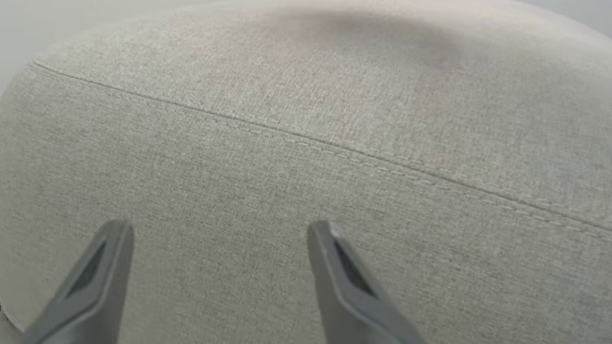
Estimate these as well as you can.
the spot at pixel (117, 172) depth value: 257 mm
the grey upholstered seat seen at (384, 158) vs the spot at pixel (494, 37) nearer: The grey upholstered seat seen at (384, 158)
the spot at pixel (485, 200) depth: 220 mm
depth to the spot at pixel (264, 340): 253 mm
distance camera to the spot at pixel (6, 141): 291 mm
